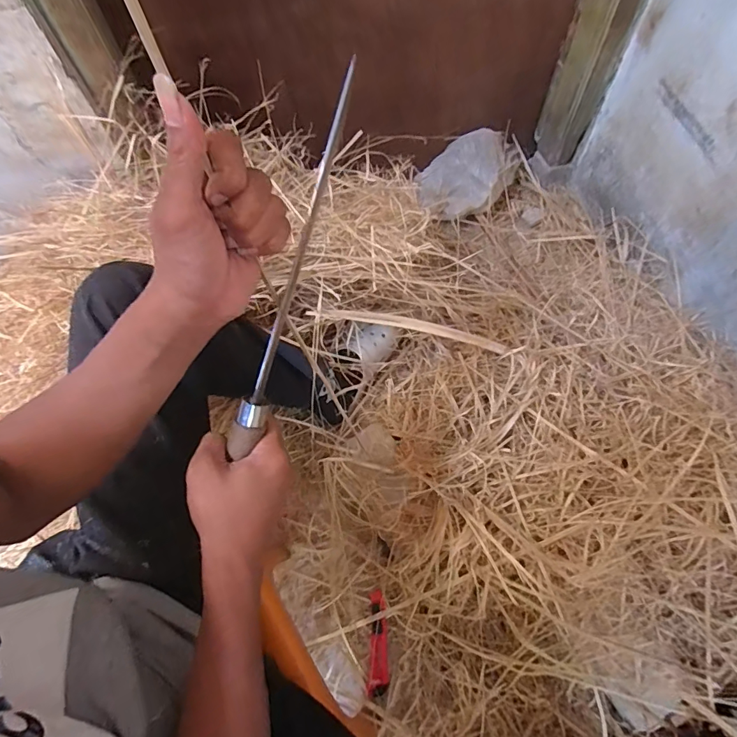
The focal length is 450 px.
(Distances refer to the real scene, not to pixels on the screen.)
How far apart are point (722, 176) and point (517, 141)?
1.550ft

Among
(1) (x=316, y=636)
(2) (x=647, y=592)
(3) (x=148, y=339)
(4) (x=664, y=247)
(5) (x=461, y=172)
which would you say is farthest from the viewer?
(5) (x=461, y=172)

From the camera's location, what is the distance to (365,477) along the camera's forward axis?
73.9cm

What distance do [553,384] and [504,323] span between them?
181 mm

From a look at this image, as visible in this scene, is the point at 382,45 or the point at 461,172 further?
the point at 461,172

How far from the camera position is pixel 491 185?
3.160 feet

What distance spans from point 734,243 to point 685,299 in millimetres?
130

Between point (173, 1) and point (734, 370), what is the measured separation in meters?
1.073

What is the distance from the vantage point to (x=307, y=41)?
0.820 m

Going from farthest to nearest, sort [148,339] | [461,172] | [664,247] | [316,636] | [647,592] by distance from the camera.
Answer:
[461,172]
[664,247]
[316,636]
[647,592]
[148,339]

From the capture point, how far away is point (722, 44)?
2.120ft

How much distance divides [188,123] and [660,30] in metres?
0.890

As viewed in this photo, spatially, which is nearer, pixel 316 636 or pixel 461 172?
pixel 316 636

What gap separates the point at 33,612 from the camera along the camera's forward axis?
30.5cm

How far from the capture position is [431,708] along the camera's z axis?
2.022 feet

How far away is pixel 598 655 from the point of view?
22.54 inches

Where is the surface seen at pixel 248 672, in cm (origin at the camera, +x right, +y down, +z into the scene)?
(-8.8, 22.2, 32.7)

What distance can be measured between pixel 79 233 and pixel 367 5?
631mm

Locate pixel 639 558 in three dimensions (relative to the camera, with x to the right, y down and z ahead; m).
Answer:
(0.367, 0.257, 0.606)

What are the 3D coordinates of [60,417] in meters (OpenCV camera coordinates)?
(-0.224, 0.036, 0.325)

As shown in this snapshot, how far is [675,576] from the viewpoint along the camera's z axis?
585 millimetres

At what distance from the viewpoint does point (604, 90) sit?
88.5cm
